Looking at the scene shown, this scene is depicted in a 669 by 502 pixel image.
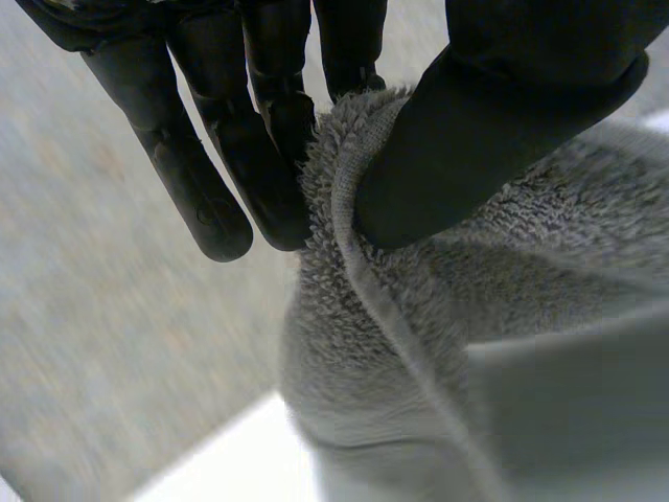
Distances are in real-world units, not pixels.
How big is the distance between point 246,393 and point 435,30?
66.3 centimetres

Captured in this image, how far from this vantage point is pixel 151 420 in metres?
0.569

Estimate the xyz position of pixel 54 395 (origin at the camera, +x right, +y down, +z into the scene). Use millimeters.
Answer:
(-370, 186, 535)

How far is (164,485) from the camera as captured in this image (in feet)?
1.766

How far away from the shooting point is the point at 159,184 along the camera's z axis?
1.864 feet

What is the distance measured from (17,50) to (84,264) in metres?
0.281

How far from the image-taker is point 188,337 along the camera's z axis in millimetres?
582

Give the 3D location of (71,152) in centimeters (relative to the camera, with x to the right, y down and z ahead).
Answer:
(-34.8, -13.5, 53.6)

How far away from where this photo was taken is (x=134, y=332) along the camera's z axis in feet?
1.844

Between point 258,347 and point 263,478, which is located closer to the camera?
point 263,478

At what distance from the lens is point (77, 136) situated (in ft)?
1.765

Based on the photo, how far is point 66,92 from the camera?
533 millimetres

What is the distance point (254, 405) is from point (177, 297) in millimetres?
195

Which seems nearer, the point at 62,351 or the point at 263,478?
the point at 263,478

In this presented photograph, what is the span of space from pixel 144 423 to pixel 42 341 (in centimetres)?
17.2

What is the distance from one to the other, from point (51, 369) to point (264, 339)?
280 millimetres

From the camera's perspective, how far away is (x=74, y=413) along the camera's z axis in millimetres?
543

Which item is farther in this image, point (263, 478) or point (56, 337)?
point (56, 337)

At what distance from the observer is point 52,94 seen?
20.81 inches

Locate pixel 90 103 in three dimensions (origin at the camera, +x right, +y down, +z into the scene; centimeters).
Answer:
(-32.6, -20.2, 54.2)

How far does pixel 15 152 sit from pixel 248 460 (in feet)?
1.592
